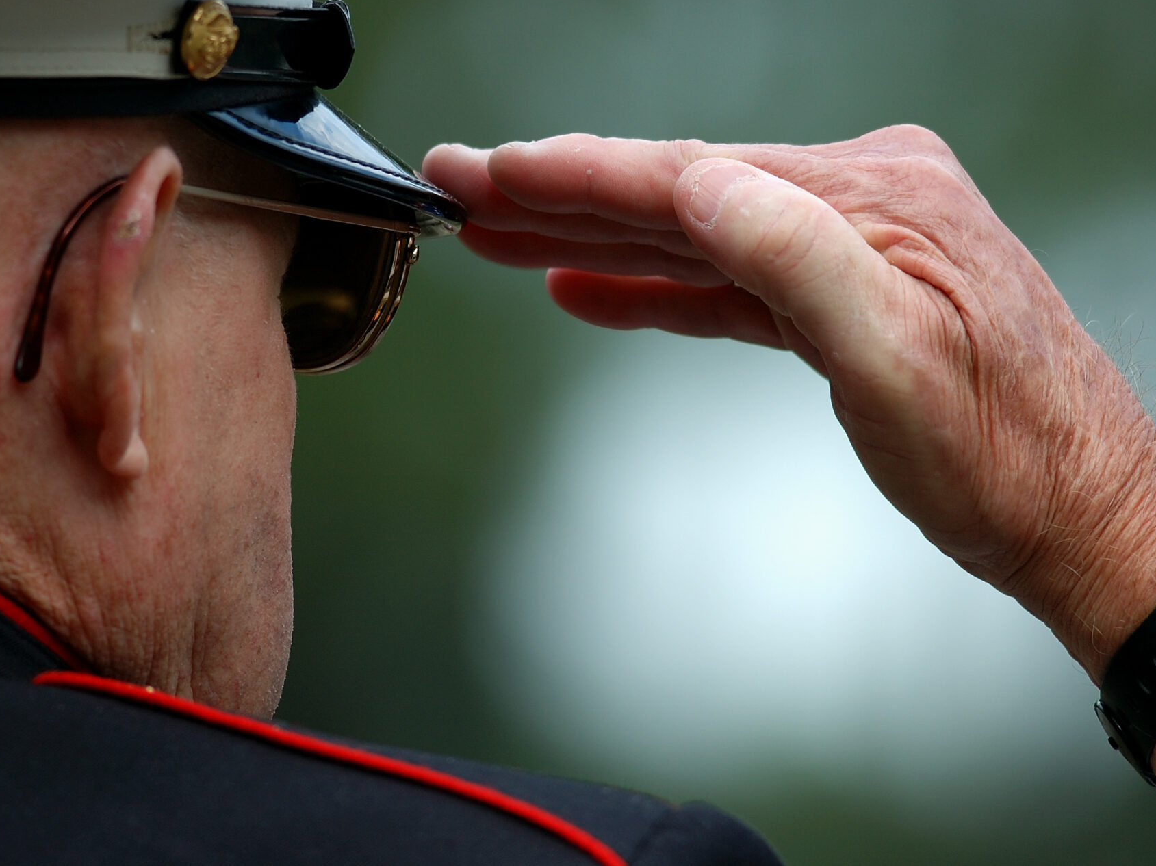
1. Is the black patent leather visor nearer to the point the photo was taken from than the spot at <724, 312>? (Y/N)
Y
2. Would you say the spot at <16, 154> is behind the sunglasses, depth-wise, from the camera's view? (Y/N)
N
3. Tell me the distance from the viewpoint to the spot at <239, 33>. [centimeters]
About 41.8 centimeters
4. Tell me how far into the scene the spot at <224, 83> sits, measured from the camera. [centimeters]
About 41.9 centimeters
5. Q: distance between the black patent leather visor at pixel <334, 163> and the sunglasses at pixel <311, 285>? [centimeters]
About 4.7 centimeters
